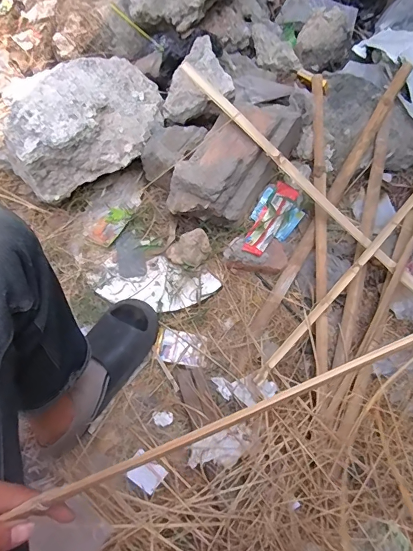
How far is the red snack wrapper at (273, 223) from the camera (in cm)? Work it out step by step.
Opposite edges: (294, 188), (250, 254)
True size ≈ 18.2 cm
Size in the image = √((294 - 250)² + (254 - 188)²) = 79 px
Focal length ≈ 400 px
Distance = focal length × true size / size in the image = 400 × 18.2 / 79 = 92.2 cm
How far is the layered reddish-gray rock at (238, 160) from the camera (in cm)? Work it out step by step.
Opposite edges: (274, 104), (193, 215)
True size ≈ 31.1 cm
Size in the image = √((274 - 193)² + (215 - 104)²) = 137 px
Distance = focal length × true size / size in the image = 400 × 31.1 / 137 = 90.8 cm
